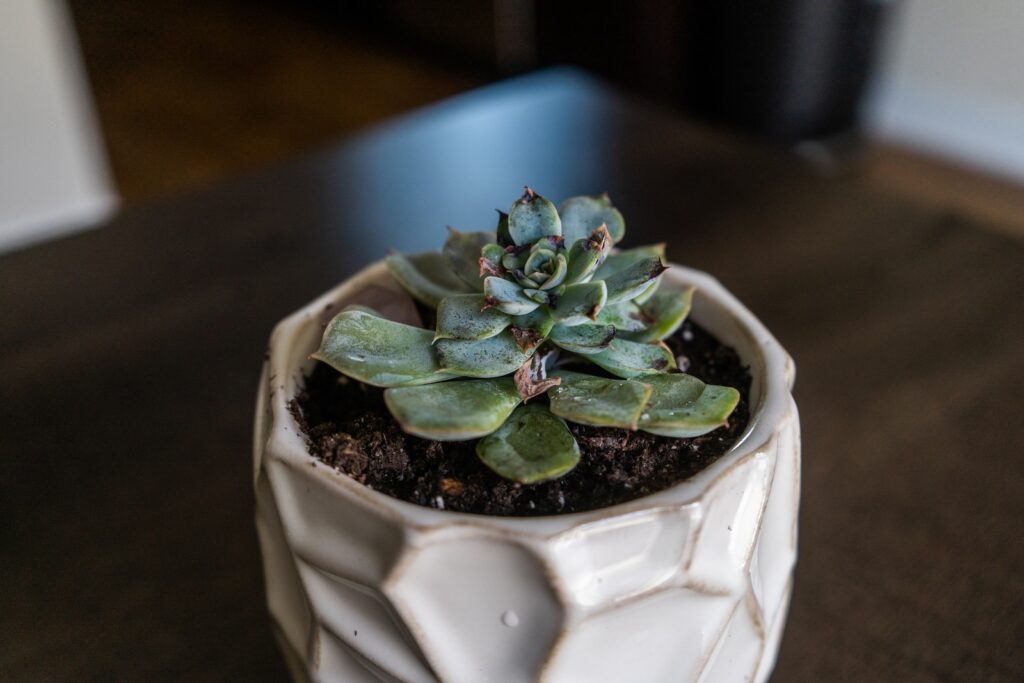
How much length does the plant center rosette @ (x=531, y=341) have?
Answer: 80 mm
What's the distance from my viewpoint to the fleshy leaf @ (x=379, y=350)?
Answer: 276 mm
